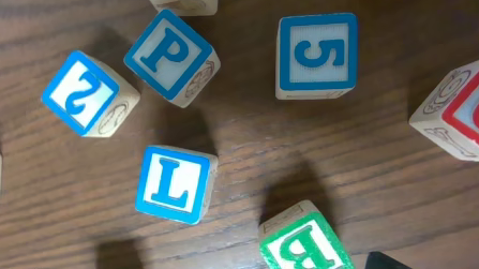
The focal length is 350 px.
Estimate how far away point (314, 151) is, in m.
0.171
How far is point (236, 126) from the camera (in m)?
0.177
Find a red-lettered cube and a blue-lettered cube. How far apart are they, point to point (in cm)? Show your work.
Red-lettered cube: at (477, 116), depth: about 13.0 cm
Blue-lettered cube: at (317, 57), depth: about 14.0 cm
Offset in the image plane: about 6.3 cm
Depth offset = 14.0 - 13.0 = 1.0 cm
Total distance = sqrt(offset in the image plane^2 + depth offset^2) = sqrt(6.3^2 + 1.0^2) = 6.4 cm
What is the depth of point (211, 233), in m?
0.183
